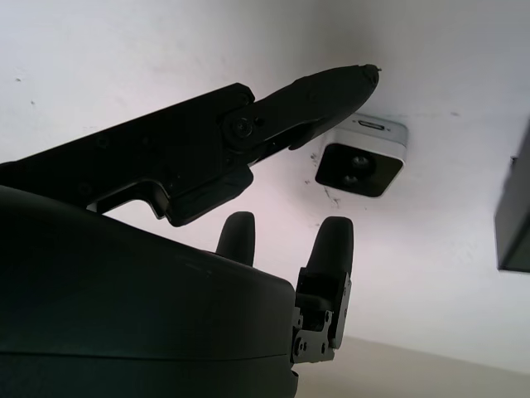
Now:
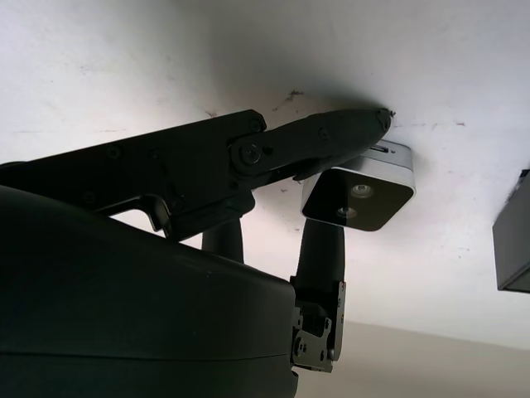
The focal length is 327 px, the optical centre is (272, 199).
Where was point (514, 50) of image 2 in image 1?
[488, 49]
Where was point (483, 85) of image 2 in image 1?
[467, 79]
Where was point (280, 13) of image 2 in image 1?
[307, 23]
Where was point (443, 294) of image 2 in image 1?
[458, 303]
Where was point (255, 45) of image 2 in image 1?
[287, 48]
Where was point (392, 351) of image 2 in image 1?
[410, 376]
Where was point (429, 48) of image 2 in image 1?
[421, 49]
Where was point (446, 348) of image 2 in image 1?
[469, 376]
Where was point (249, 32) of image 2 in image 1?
[283, 38]
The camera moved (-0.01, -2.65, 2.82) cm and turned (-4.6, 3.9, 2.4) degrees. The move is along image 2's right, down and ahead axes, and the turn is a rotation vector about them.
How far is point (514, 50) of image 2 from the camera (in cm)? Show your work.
In image 1: (488, 49)
Lens distortion: small
Without the rotation = (488, 49) rotated by (4.6, -3.9, -2.4) degrees = (459, 14)
Disparity in x = 459 - 514 = -55 px
Pixels from centre = 459 - 272 = 187 px
Depth = (focal length * move right - pixels from centre * move ahead) / disparity = (327 * (-0.01) - 187 * 2.82) / (-55) = (-3.27 - 527.34) / (-55) = -530.61 / (-55) = 9.6 cm
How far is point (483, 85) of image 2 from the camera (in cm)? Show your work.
In image 1: (467, 79)
Lens distortion: small
Without the rotation = (467, 79) rotated by (4.6, -3.9, -2.4) degrees = (438, 46)
Disparity in x = 438 - 483 = -45 px
Pixels from centre = 438 - 272 = 166 px
Depth = (focal length * move right - pixels from centre * move ahead) / disparity = (327 * (-0.01) - 166 * 2.82) / (-45) = (-3.27 - 468.12) / (-45) = -471.39 / (-45) = 10.5 cm
